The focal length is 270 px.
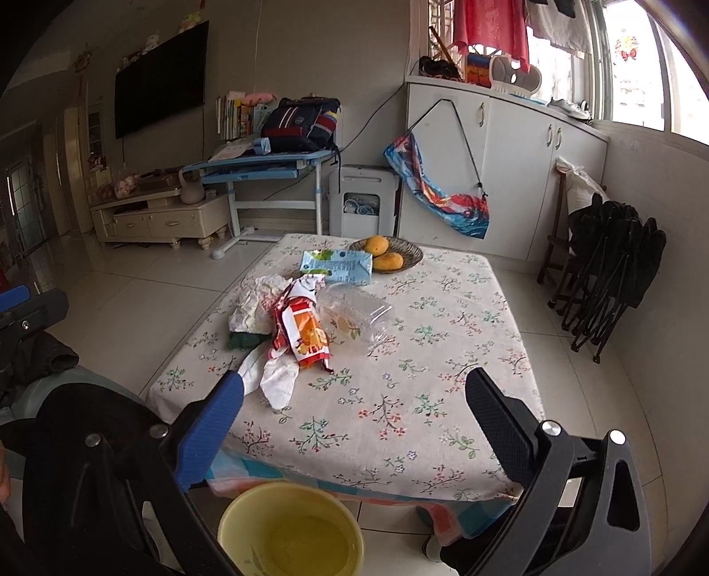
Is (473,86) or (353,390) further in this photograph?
(473,86)

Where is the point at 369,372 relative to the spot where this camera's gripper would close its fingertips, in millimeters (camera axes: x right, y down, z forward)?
(18, 56, 198)

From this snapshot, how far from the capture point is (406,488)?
231mm

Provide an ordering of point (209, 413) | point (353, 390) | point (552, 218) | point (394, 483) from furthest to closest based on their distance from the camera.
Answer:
point (552, 218) > point (353, 390) > point (394, 483) > point (209, 413)

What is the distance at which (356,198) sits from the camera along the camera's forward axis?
4.629ft

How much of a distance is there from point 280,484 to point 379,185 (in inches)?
52.81

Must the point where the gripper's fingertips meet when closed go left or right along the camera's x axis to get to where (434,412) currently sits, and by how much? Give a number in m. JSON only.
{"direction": "right", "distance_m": 0.087}

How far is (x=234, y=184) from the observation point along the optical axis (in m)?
1.609

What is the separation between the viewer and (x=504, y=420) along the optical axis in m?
0.074

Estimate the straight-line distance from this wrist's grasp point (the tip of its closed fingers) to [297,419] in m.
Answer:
0.175

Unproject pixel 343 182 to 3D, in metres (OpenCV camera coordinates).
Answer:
(-0.060, -0.608, 1.351)

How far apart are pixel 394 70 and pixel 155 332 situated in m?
1.813

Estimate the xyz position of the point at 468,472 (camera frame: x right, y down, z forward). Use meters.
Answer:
(0.113, 0.174, 0.213)

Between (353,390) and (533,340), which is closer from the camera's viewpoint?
(353,390)

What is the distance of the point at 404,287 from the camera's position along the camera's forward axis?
48.7 centimetres

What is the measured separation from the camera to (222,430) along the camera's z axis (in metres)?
0.083

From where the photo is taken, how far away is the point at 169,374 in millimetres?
291

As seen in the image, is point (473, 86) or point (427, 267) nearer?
point (427, 267)

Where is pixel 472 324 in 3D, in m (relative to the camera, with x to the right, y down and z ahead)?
(0.186, 0.043, 0.401)

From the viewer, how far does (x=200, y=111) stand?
53.90 inches

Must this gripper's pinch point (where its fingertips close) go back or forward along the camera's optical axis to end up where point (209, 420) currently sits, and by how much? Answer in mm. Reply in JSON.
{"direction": "back", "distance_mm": 54}

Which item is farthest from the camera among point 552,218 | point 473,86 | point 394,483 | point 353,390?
point 552,218

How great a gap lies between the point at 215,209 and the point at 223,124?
1.830 ft

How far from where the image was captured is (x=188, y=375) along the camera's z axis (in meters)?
0.295

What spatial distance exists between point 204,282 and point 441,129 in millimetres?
1435

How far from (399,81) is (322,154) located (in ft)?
2.303

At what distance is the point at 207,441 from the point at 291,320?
25.1 centimetres
